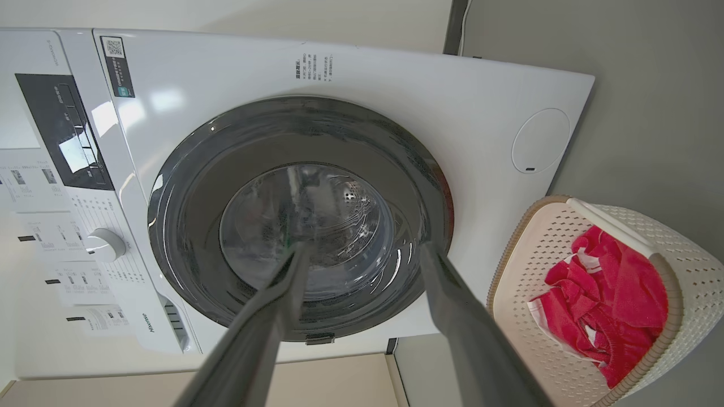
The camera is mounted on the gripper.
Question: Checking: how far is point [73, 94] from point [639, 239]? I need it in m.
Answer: Approximately 0.697 meters

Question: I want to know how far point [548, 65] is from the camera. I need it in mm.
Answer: Approximately 523 millimeters

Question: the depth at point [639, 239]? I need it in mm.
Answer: Approximately 274 millimeters

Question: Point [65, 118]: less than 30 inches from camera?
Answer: Yes

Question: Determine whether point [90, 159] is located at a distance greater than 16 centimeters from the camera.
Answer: Yes

